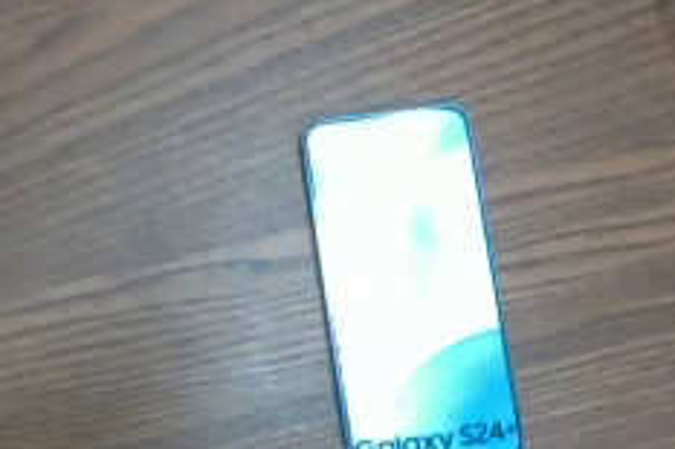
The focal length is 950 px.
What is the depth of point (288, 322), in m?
0.41
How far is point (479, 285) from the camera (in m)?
0.41
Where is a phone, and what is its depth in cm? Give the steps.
Location: (389, 163)
Opposite edges: (326, 306), (494, 278)
Apparent span = √((494 − 326)² + (306 − 278)²) = 170 px
Real span ≈ 7.5 cm
Distance from the camera = focal length × real span ÷ apparent span = 950 × 7.5 ÷ 170 = 41.9 cm
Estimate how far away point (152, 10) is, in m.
0.43
